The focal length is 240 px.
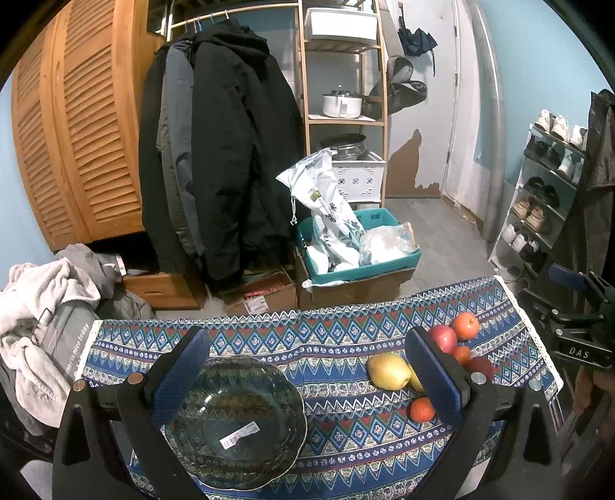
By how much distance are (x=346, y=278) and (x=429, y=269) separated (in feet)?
2.45

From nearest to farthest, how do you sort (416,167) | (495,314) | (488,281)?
(495,314) < (488,281) < (416,167)

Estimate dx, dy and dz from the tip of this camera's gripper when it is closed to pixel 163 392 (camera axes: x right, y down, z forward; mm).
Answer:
(-51, 13, -67)

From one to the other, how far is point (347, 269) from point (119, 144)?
0.80 meters

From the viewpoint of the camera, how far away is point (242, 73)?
0.46 meters

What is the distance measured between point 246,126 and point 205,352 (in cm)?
58.1

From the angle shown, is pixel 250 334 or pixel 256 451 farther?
pixel 250 334

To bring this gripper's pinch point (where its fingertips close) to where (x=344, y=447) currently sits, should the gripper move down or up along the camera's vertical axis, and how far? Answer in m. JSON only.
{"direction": "down", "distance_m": 0.254}

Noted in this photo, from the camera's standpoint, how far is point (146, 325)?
45.2 cm

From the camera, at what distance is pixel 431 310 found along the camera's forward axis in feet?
1.59

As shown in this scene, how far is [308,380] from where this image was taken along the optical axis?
14.34 inches

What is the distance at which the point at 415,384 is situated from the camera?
334 millimetres

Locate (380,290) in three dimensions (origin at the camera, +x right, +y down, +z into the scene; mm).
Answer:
(238, 98, 723)

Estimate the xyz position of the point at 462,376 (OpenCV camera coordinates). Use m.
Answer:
(0.057, 0.042, 0.064)

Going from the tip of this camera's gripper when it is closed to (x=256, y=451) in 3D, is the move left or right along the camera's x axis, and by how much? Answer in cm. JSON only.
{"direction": "left", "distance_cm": 8.1}

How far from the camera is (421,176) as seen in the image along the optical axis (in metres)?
1.70

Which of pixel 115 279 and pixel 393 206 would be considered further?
pixel 393 206

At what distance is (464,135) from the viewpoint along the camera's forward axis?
1.36 metres

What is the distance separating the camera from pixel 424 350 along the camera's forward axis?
0.280 ft

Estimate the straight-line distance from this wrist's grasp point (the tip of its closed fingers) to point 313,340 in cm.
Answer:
31.8

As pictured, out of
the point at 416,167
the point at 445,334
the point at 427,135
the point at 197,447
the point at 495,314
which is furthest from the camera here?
the point at 416,167

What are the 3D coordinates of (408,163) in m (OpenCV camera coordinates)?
(0.807, -0.755, 1.618)

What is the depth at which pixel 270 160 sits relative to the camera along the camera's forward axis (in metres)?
0.59

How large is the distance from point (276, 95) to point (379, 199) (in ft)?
1.82

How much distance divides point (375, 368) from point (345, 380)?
0.06 m

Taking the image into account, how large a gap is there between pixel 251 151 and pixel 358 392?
1.973 feet

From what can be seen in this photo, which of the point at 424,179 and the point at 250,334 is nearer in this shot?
the point at 250,334
